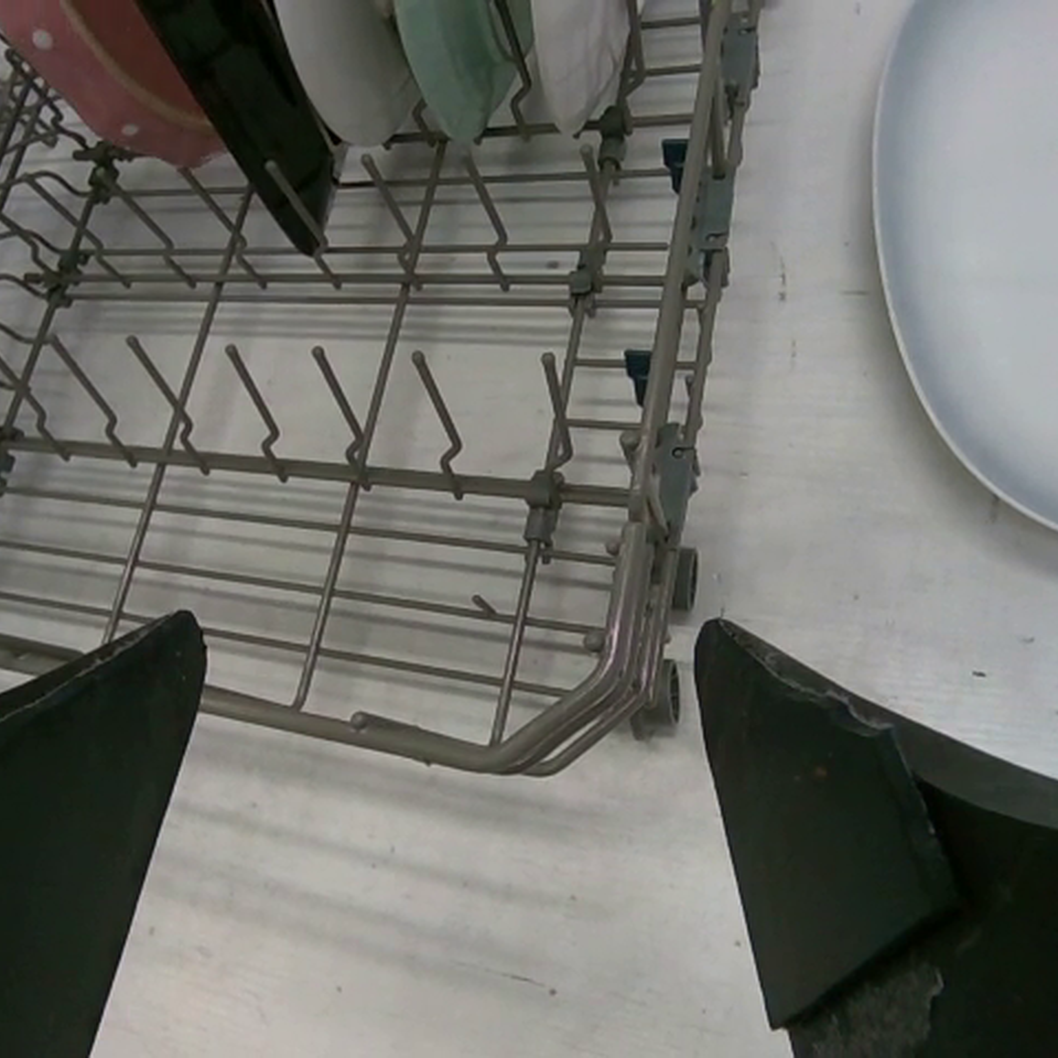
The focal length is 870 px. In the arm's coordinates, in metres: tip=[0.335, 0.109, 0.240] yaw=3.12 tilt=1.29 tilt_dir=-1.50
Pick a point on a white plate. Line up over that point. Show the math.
White plate: pixel (1028, 126)
Spot straight below the gripper: (541, 711)
Offset right in the image ≈ 0.195 m
Offset up in the image ≈ 0.277 m
Image right, in the arm's axes = (cos(yaw), sin(yaw)) = (cos(3.12), sin(3.12)) = (-1.000, 0.022)
Image up, in the arm's axes = (-sin(yaw), cos(yaw)) = (-0.022, -1.000)
Move = offset right × image right + offset up × image up = 0.195 × (-1.000, 0.022) + 0.277 × (-0.022, -1.000) = (-0.201, -0.273) m
Goal = tip + move = (0.335, 0.109) + (-0.201, -0.273) = (0.134, -0.164) m
Distance to move = √((-0.201)² + (-0.273)²) = 0.339 m
Lined up to begin with (within 0.02 m)? 0.339 ≥ 0.02, so no
